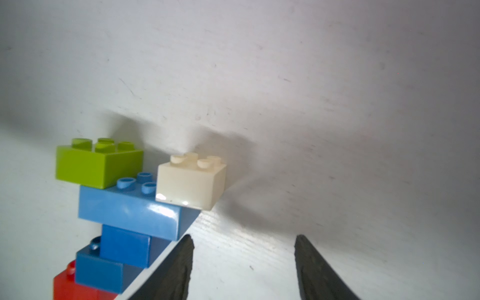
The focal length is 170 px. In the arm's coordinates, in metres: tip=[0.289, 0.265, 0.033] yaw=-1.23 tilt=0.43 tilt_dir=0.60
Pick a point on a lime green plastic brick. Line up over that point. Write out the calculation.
Lime green plastic brick: pixel (94, 169)
Going straight down, the gripper lands at: (244, 222)
Gap right in the image: about -0.086 m
Gap up in the image: about 0.039 m
Image right, in the arm's axes = (cos(yaw), sin(yaw)) = (cos(-1.23), sin(-1.23)) = (0.334, -0.942)
Image up, in the arm's axes = (-sin(yaw), cos(yaw)) = (0.942, 0.334)
Move = gap right * image right + gap up * image up = -0.086 * (0.334, -0.942) + 0.039 * (0.942, 0.334) = (0.008, 0.094) m
New position = tip + move = (0.289, 0.265) + (0.008, 0.094) = (0.297, 0.359) m
Distance to move = sqrt(0.008^2 + 0.094^2) = 0.094 m
Lined up already (within 0.02 m)? 0.094 >= 0.02, so no
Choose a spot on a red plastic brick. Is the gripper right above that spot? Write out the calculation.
Red plastic brick: pixel (67, 291)
Going straight down, the gripper lands at: (244, 222)
Gap right in the image: about -0.111 m
Gap up in the image: about -0.036 m
Image right, in the arm's axes = (cos(yaw), sin(yaw)) = (cos(-1.23), sin(-1.23)) = (0.334, -0.942)
Image up, in the arm's axes = (-sin(yaw), cos(yaw)) = (0.942, 0.334)
Move = gap right * image right + gap up * image up = -0.111 * (0.334, -0.942) + (-0.036) * (0.942, 0.334) = (-0.071, 0.093) m
New position = tip + move = (0.289, 0.265) + (-0.071, 0.093) = (0.218, 0.358) m
Distance to move = sqrt((-0.071)^2 + 0.093^2) = 0.117 m
Lined up (within 0.02 m)? 0.117 >= 0.02, so no
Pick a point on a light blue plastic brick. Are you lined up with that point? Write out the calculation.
Light blue plastic brick: pixel (124, 206)
Going straight down, the gripper lands at: (244, 222)
Gap right in the image: about -0.066 m
Gap up in the image: about 0.019 m
Image right, in the arm's axes = (cos(yaw), sin(yaw)) = (cos(-1.23), sin(-1.23)) = (0.334, -0.942)
Image up, in the arm's axes = (-sin(yaw), cos(yaw)) = (0.942, 0.334)
Move = gap right * image right + gap up * image up = -0.066 * (0.334, -0.942) + 0.019 * (0.942, 0.334) = (-0.004, 0.069) m
New position = tip + move = (0.289, 0.265) + (-0.004, 0.069) = (0.285, 0.334) m
Distance to move = sqrt((-0.004)^2 + 0.069^2) = 0.069 m
Lined up (within 0.02 m)? 0.069 >= 0.02, so no
